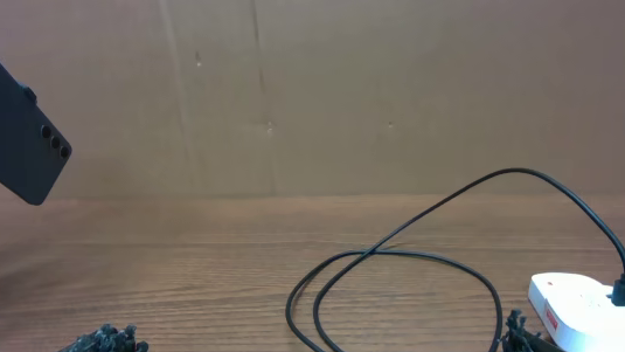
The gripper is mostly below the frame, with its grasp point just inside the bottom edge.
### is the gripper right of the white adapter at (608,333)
Nope

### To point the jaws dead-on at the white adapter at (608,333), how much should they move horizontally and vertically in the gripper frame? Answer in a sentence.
The in-plane displacement from the gripper axis to the white adapter at (608,333) amounts to 0.202 metres to the right and 0.118 metres down.

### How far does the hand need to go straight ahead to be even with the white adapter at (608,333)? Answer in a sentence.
Counting only the direction the gripper points, the white adapter at (608,333) is ahead of the jaw tips by 0.134 metres.

